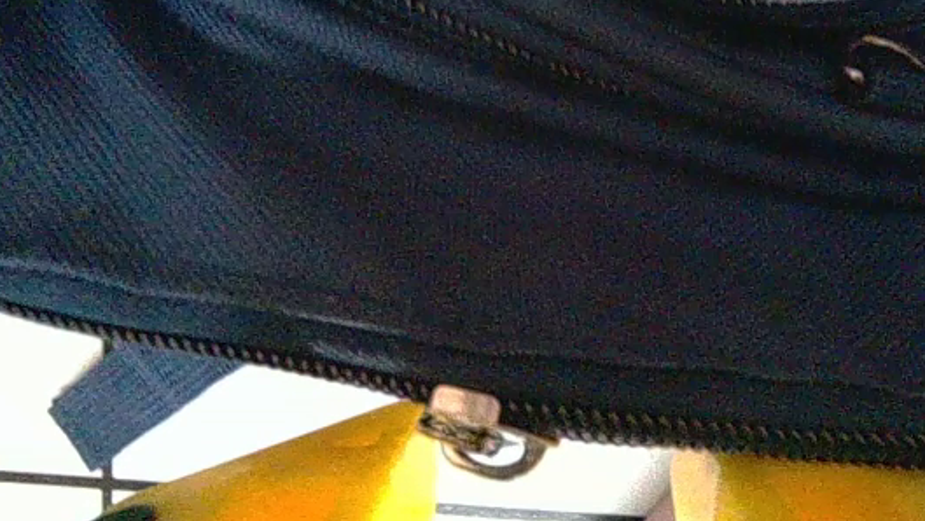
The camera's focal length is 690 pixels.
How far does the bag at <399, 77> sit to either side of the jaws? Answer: 2.3 cm to the left
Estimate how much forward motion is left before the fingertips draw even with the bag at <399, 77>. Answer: 3.5 cm
